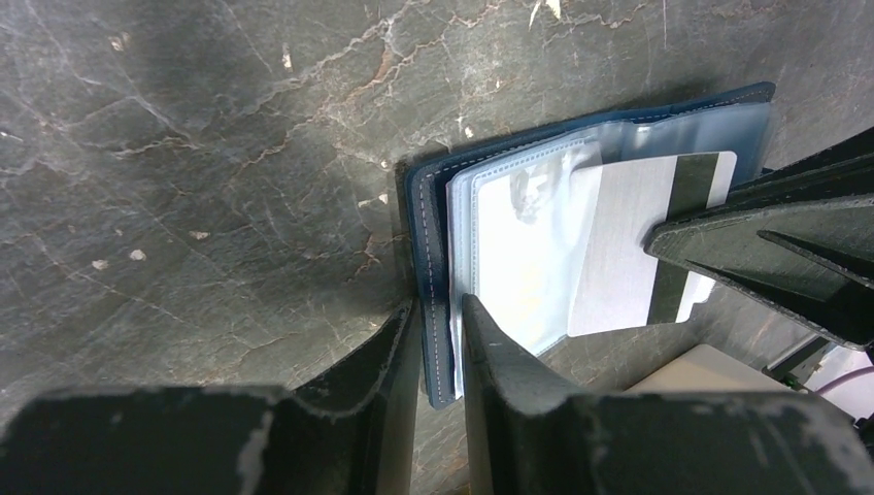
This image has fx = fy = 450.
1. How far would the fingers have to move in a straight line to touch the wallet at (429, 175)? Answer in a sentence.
The wallet at (429, 175) is 4.6 cm away.
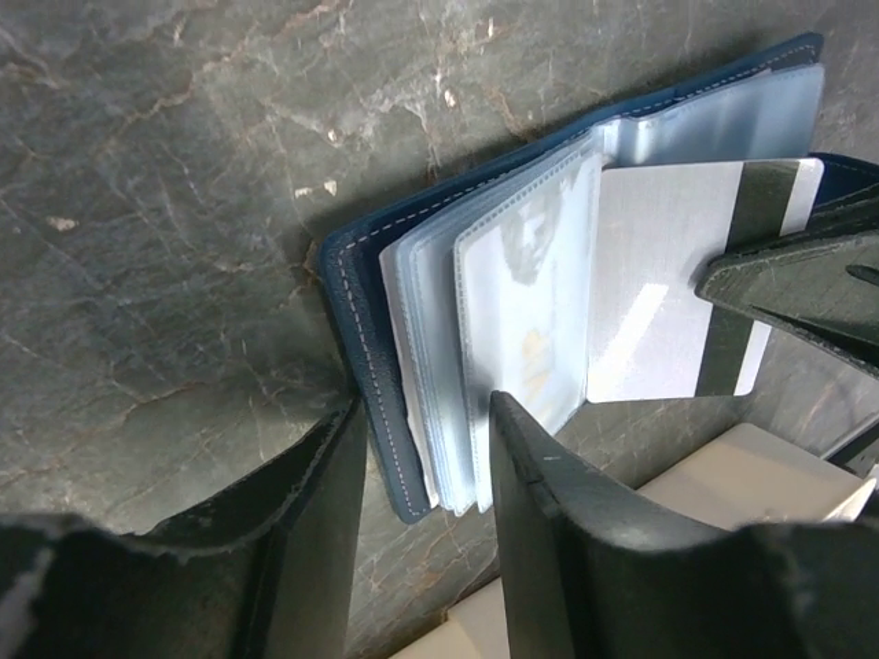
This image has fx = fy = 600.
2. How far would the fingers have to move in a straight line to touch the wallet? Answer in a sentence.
The wallet is 11.5 cm away.
